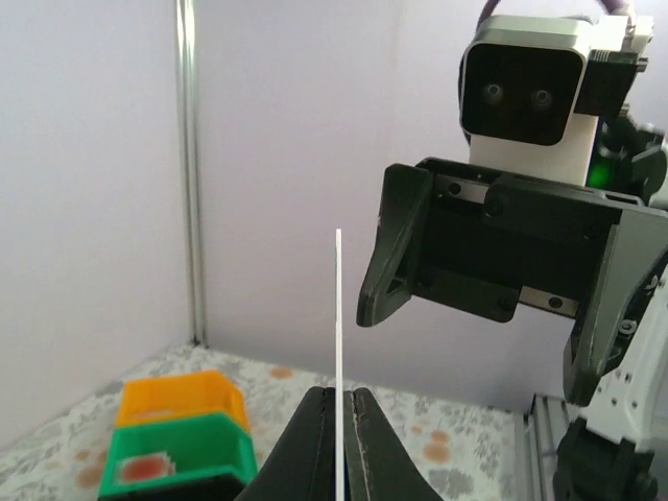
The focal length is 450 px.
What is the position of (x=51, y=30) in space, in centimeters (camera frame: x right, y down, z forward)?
(-40.7, -31.6, 64.0)

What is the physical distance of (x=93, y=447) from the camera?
0.664 meters

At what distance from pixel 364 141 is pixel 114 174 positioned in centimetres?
44.7

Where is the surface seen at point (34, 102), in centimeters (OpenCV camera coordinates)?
(-42.4, -20.9, 63.0)

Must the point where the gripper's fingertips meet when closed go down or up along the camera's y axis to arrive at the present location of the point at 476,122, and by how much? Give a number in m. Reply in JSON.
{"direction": "up", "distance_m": 0.088}

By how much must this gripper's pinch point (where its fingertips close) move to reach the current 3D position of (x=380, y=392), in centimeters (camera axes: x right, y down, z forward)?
(8.4, 22.7, 73.5)

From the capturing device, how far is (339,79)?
0.819 metres

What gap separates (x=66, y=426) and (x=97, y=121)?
49.2cm

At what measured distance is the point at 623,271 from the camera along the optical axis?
6.08 inches

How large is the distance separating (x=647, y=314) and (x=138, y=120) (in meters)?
0.824

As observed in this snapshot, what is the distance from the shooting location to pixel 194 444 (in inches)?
24.21

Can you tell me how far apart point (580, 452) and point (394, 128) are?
1.851 feet

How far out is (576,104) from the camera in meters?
0.169

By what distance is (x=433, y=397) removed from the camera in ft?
2.922

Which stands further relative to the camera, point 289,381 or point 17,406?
point 289,381

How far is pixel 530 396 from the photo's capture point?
0.830 metres

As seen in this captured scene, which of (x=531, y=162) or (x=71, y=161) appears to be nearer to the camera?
(x=531, y=162)

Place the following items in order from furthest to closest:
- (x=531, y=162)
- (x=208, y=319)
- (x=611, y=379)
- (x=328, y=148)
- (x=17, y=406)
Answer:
(x=208, y=319), (x=328, y=148), (x=17, y=406), (x=611, y=379), (x=531, y=162)

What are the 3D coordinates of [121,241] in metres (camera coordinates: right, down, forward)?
(-0.387, -0.016, 0.818)

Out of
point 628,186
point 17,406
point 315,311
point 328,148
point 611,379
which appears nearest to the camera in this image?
point 628,186

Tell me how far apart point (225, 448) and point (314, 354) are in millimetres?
354

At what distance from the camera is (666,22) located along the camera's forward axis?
2.096ft

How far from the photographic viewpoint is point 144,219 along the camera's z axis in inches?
33.96

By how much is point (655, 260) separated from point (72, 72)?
0.781m

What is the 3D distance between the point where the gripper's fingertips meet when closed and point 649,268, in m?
0.126

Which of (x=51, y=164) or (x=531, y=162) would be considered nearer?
(x=531, y=162)

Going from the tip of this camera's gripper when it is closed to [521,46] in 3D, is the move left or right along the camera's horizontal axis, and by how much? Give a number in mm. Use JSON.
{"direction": "right", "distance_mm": 66}
